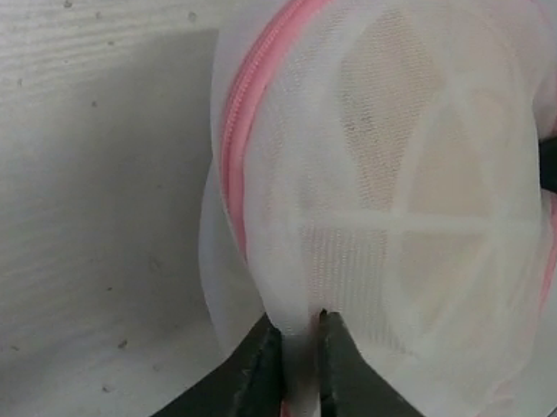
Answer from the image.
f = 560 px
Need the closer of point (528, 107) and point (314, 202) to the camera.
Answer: point (314, 202)
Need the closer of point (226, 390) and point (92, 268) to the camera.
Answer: point (226, 390)
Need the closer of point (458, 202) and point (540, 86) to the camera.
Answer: point (458, 202)
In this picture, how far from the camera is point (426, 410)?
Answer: 0.167m
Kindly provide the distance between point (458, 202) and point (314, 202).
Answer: 0.051m
